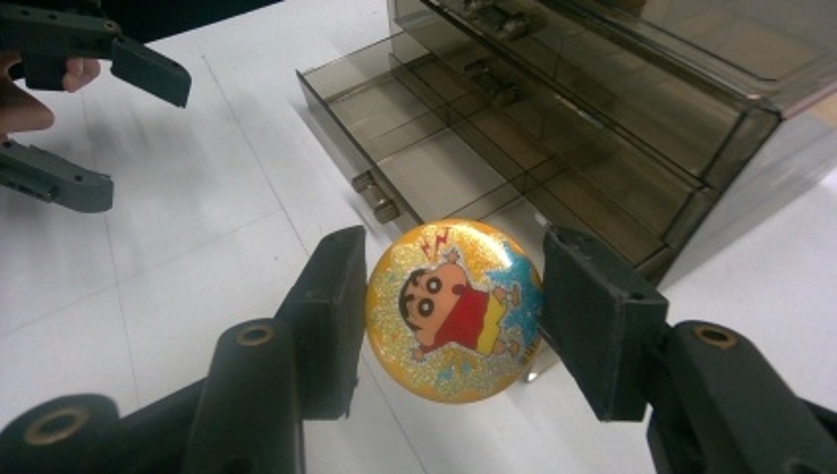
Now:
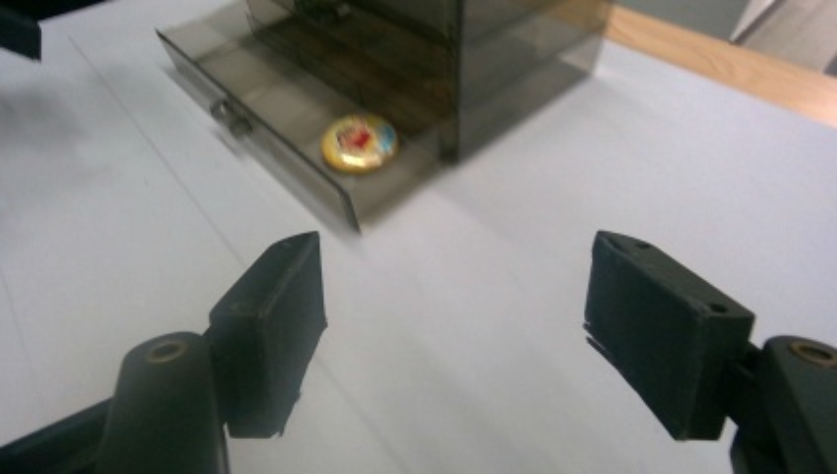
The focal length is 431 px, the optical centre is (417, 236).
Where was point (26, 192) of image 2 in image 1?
[155, 250]
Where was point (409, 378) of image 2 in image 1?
out of view
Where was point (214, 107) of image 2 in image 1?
[356, 177]
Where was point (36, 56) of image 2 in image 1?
[182, 104]
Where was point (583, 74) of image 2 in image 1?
[812, 184]
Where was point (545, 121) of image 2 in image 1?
[758, 246]
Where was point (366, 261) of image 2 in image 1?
[533, 426]
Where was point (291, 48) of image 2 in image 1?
[436, 99]
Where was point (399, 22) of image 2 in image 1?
[620, 134]
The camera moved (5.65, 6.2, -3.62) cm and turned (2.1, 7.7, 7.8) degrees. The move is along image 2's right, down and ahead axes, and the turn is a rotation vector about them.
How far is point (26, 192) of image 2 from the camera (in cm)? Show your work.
Match in image 1: (155, 250)
Lens distortion: small
With the camera's turn undone = (155, 250) rotated by (-2.1, -7.7, -7.8) degrees = (73, 311)
Parallax in y = 311 - 192 = 119 px
Pixels from centre = 311 - 236 = 75 px
Depth = (focal length × move down - pixels from centre × move ahead) / parallax = (431 × 6.2 - 75 × (-3.62)) / 119 = (2672.2 - (-271.5)) / 119 = 2943.7 / 119 = 24.7 cm
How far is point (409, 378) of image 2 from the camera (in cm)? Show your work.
Match in image 1: out of view, so can't triangulate
Depth by eye ≈ 16.8 cm
